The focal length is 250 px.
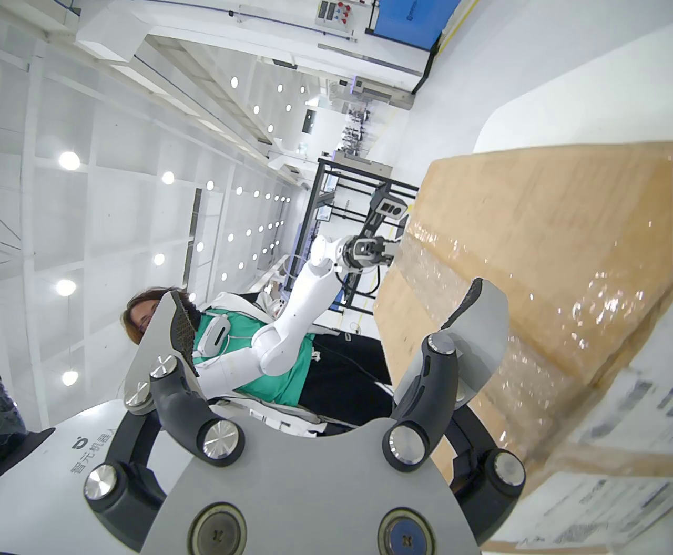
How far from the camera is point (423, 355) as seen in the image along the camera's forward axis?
0.08m

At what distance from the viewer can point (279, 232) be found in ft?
21.71

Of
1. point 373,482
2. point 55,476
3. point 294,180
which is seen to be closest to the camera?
point 373,482

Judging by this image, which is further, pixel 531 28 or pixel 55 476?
pixel 531 28

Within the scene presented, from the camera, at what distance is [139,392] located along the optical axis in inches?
2.90

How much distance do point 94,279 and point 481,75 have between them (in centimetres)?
494.7

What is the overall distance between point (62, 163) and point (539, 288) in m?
4.06

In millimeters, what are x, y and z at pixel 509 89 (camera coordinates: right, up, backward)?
(1287, 1273, -1603)

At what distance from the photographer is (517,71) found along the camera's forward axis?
153.2 centimetres

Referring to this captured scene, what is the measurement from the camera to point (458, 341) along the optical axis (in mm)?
82

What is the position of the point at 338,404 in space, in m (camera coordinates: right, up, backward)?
(0.056, -0.513, -0.983)

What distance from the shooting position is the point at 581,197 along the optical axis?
0.385 ft

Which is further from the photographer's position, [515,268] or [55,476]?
[55,476]

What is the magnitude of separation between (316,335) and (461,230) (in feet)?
3.02

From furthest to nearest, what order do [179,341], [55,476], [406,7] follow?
1. [406,7]
2. [55,476]
3. [179,341]

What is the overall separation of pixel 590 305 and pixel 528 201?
0.08 m

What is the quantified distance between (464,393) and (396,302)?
27.9 centimetres

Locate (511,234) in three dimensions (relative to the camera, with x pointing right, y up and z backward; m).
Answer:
(0.127, 0.026, -0.164)

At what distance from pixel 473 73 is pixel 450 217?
9.671 ft

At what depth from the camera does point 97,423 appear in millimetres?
375

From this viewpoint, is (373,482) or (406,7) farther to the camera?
(406,7)

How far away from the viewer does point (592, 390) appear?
0.09 m

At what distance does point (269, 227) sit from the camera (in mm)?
6592
